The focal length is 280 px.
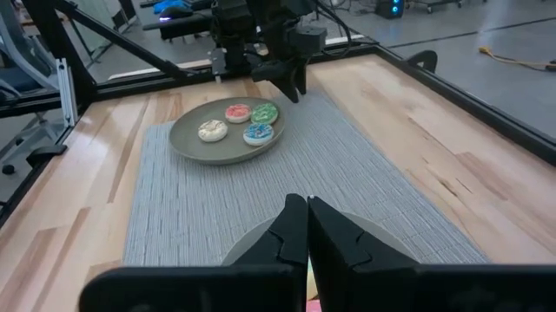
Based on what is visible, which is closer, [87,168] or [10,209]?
[10,209]

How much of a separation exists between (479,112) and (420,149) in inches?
5.56

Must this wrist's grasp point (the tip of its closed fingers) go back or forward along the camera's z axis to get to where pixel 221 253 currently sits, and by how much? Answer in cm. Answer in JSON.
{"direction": "forward", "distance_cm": 19.7}

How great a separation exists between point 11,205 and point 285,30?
494mm

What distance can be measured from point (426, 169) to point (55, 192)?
0.534 metres

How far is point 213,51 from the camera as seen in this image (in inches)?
29.54

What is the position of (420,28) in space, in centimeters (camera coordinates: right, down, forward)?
(191.7, -175.5, 378.2)

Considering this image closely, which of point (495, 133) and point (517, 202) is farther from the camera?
point (495, 133)

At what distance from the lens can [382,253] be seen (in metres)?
0.063

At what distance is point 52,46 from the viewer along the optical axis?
57.6cm

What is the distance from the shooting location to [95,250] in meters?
0.323

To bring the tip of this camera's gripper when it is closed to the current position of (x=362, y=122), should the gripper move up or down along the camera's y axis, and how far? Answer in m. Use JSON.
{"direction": "up", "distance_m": 0.079}

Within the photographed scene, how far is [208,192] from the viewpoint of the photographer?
15.08 inches

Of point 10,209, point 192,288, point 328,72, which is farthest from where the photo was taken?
point 328,72

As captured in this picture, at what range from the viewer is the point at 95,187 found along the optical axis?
1.357 ft

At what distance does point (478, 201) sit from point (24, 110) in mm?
892

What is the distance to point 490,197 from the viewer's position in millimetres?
334

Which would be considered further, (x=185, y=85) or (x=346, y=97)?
(x=185, y=85)

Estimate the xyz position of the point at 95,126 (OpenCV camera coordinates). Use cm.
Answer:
(-37.2, -6.4, 56.6)

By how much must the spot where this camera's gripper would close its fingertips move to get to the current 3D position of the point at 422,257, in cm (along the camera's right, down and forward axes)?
(13.4, 8.2, 17.2)

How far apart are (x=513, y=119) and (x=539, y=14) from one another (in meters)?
4.869

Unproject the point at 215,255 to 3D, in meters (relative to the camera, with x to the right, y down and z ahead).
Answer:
(-0.069, 0.106, 0.305)

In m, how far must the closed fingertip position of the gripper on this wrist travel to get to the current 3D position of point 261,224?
0.207

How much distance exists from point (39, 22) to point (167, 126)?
1.086ft

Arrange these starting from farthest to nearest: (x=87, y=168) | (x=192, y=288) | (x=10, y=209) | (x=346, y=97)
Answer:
1. (x=346, y=97)
2. (x=87, y=168)
3. (x=10, y=209)
4. (x=192, y=288)

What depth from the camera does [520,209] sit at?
31.6 centimetres

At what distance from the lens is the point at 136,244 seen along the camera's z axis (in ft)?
1.068
